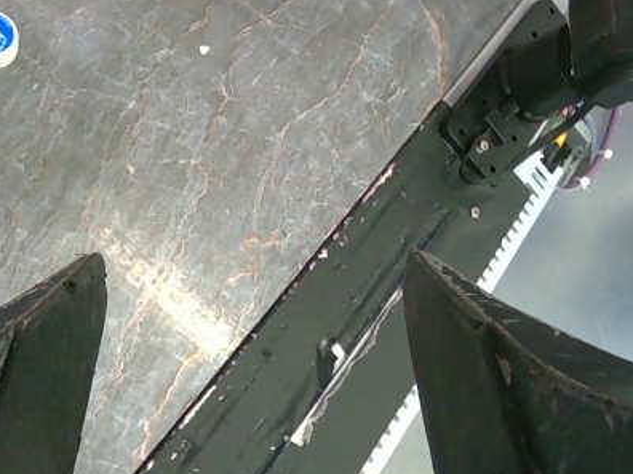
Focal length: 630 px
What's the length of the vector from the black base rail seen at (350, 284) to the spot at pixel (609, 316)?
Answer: 26.3cm
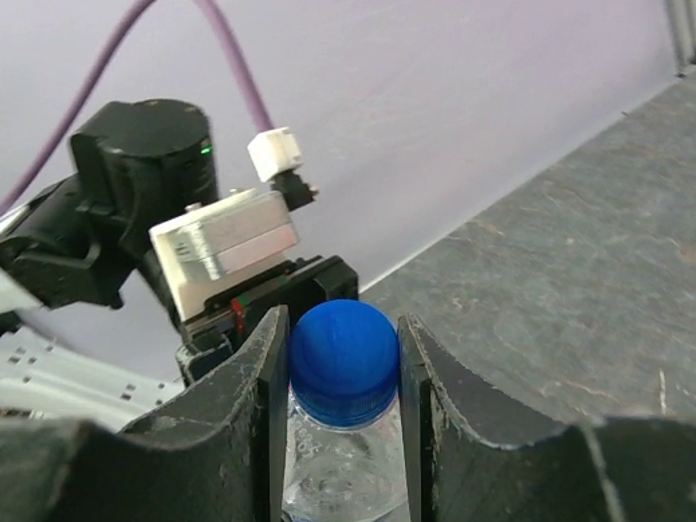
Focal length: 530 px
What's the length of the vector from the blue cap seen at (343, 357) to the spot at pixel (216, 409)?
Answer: 5.4cm
